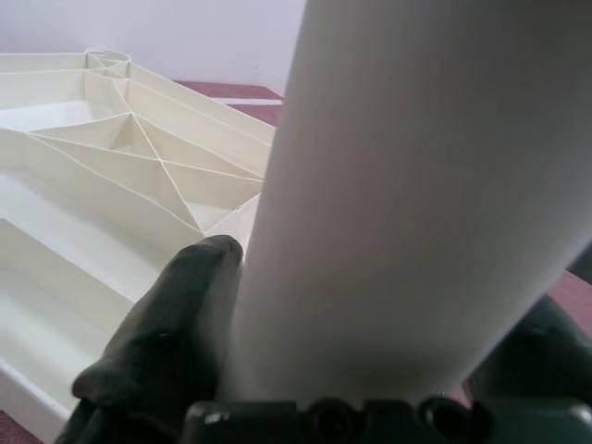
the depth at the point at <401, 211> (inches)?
2.2 in
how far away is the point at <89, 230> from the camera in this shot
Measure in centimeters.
23.9 cm
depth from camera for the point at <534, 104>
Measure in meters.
0.046 m
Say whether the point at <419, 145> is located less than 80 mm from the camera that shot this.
yes
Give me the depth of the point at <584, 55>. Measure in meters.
0.044 m
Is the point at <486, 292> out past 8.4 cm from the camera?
no
